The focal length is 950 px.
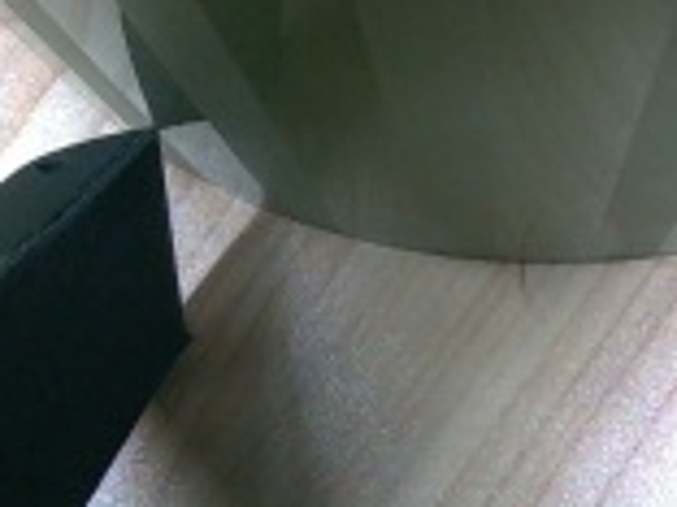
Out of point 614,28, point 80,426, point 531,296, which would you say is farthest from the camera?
point 531,296

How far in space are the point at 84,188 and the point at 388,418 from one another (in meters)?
0.038

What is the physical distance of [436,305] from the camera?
0.101 meters

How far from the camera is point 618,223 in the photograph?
89 mm

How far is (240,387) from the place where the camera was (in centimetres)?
10.2

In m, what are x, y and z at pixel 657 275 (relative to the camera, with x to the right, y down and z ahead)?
(0.034, 0.002, 0.098)

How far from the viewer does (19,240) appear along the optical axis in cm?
7.3

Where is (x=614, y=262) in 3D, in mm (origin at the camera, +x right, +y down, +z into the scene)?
(30, 1, 99)

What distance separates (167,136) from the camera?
9.4cm

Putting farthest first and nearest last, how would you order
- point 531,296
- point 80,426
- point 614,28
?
point 531,296
point 80,426
point 614,28

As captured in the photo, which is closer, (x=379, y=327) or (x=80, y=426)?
(x=80, y=426)

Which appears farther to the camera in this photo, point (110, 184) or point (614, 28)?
point (110, 184)

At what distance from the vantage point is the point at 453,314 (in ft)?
0.329

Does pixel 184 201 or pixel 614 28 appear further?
pixel 184 201

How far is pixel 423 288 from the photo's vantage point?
10.2 cm

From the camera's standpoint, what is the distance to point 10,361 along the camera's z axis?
7.0cm

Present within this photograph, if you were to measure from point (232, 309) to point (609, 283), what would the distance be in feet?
0.132

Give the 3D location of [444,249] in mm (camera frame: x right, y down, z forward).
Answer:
(11, -1, 100)

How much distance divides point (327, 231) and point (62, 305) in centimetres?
3.6

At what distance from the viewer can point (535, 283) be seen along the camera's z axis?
0.327 ft

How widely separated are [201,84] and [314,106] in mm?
10
